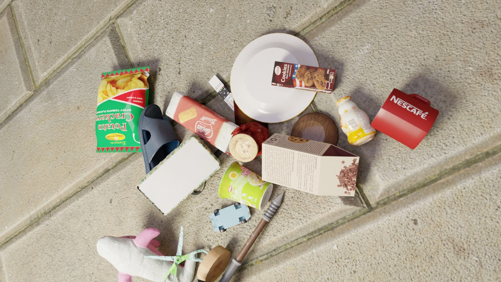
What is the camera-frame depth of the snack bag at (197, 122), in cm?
95.3
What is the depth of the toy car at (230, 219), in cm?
91.9
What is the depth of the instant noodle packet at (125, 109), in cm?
108.0
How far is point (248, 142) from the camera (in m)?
0.818
